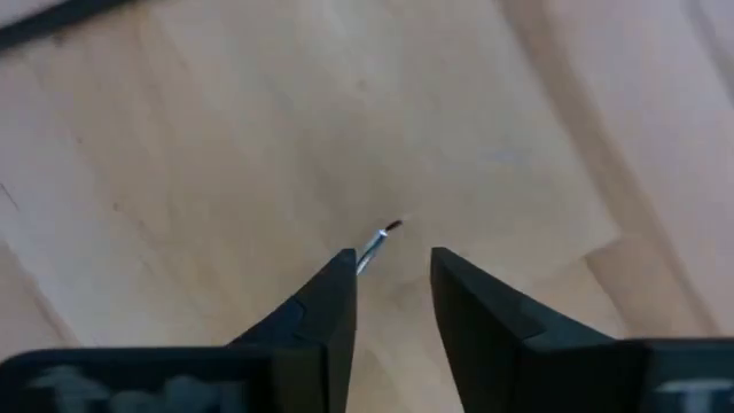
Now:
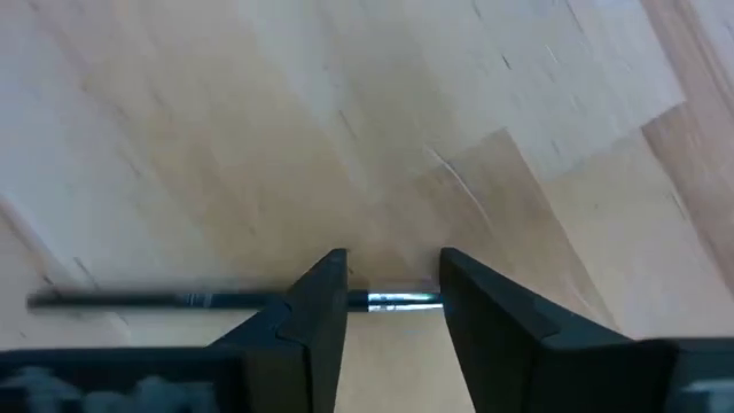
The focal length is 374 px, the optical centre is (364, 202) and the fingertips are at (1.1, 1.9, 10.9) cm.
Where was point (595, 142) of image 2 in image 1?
[544, 268]
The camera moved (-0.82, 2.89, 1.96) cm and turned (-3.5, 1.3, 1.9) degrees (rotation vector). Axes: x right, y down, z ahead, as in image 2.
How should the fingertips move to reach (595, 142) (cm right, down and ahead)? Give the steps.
Same point in image 1: (544, 268)
Lens distortion: small
Corrected for the turn = (544, 268) rotated by (3.5, -1.3, -1.9) degrees = (534, 238)
Disparity in y = 238 - 142 = 96 px
Pixels from centre = 238 - 202 = 36 px
Depth = (focal length · move down - pixels from centre · move ahead) / disparity = (374 · 2.89 - 36 · 1.96) / 96 = (1080.86 - 70.56) / 96 = 1010.3 / 96 = 10.5 cm
Right of the camera = (x - centre x) · depth / focal length = (595 - 364) · 10.5 / 374 = 6.5 cm
Down from the camera = (y - centre y) · depth / focal length = (142 - 202) · 10.5 / 374 = -1.7 cm
Offset = (right, down, depth) - fingertips = (6.5, -1.7, 10.5) - (1.1, 1.9, 10.9) = (5.4, -3.6, -0.4) cm
Is that point where the fingertips would close? no
